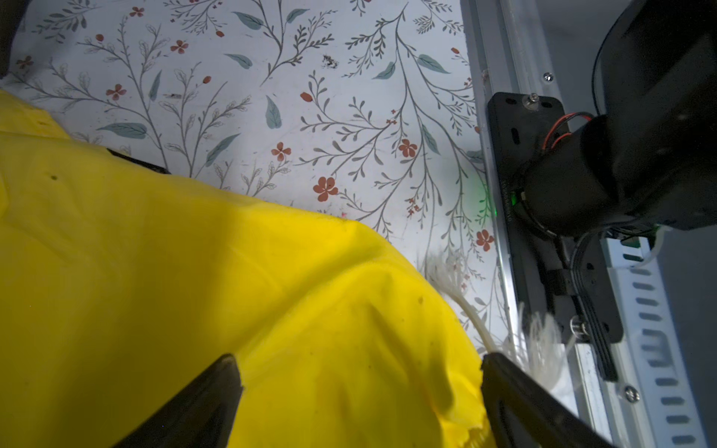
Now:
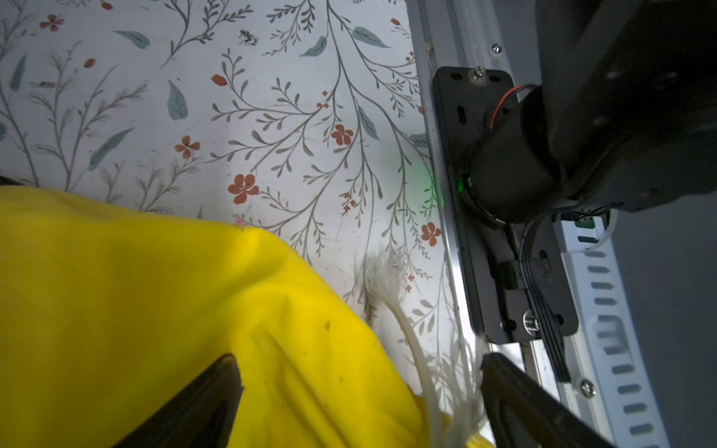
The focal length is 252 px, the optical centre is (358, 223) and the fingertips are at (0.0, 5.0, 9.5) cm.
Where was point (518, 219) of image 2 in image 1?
[569, 231]
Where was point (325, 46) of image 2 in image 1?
[394, 70]
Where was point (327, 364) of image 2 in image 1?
[420, 330]
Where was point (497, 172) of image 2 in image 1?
[553, 188]
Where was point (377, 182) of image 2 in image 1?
[437, 191]
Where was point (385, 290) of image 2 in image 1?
[448, 284]
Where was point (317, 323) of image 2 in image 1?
[412, 297]
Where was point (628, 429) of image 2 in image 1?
[670, 437]
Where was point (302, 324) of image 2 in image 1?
[401, 297]
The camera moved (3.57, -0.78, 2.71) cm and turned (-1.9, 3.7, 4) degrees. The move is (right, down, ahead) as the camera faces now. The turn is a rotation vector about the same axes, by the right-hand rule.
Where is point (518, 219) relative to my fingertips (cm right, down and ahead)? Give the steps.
In image 1: (569, 231)
Lens distortion: small
With the camera's turn undone = (569, 231) rotated by (1.9, -3.7, -4) degrees = (543, 209)
Shift in x = 543 - 518 = 25 px
Pixels from centre = 543 - 358 = 185 px
Depth = (focal length * move right - pixels from centre * move ahead) / shift = (252 * 3.57 - 185 * 2.71) / 25 = (899.64 - 501.35) / 25 = 398.29 / 25 = 15.9 cm
Right of the camera = (x - centre x) * depth / focal length = (518 - 358) * 15.9 / 252 = 10.1 cm
Down from the camera = (y - centre y) * depth / focal length = (219 - 223) * 15.9 / 252 = -0.3 cm
From the fingertips = (right, down, depth) - fingertips = (10.1, -0.3, 15.9) - (0.0, 5.0, 9.5) = (10.1, -5.3, 6.4) cm
Is that point where the fingertips would close? no
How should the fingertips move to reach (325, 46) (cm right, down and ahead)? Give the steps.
In image 1: (394, 70)
Lens distortion: small
With the camera's turn undone = (394, 70) rotated by (1.9, -3.7, -4) degrees = (367, 58)
Shift in x = 367 - 325 = 42 px
Pixels from centre = 367 - 358 = 9 px
Depth = (focal length * move right - pixels from centre * move ahead) / shift = (252 * 3.57 - 9 * 2.71) / 42 = (899.64 - 24.39) / 42 = 875.25 / 42 = 20.8 cm
Right of the camera: about -2.7 cm
Down from the camera: about -13.7 cm
From the fingertips = (right, down, depth) - fingertips = (-2.7, -13.7, 20.8) - (0.0, 5.0, 9.5) = (-2.7, -18.7, 11.3) cm
Is that point where the fingertips would close? no
